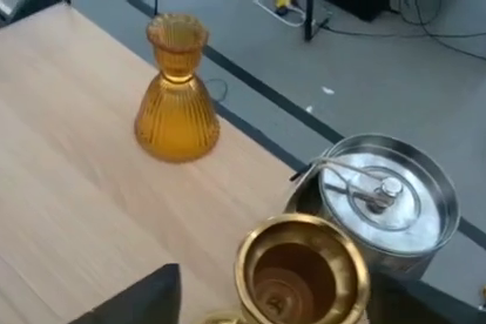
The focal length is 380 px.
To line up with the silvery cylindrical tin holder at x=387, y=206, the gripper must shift right.
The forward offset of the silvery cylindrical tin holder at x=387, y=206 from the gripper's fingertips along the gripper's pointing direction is 8.9 cm.
